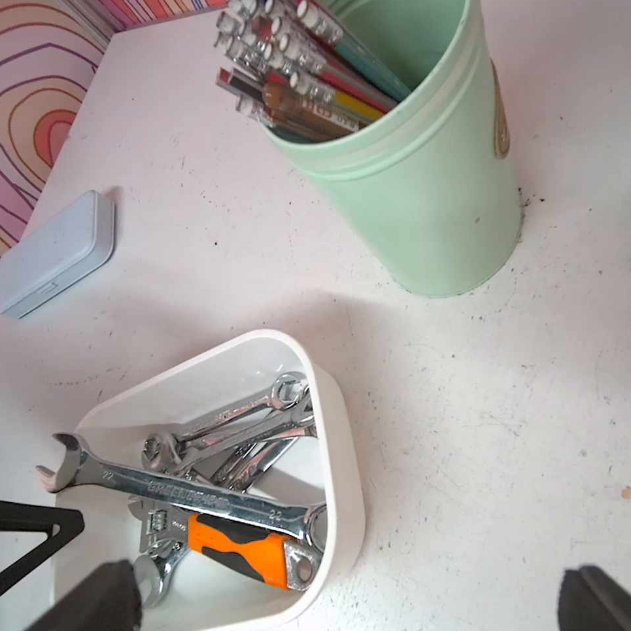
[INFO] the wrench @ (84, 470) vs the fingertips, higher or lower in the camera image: higher
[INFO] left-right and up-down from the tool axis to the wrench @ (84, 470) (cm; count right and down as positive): -21.6, 14.7
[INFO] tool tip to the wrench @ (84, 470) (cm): 32.7
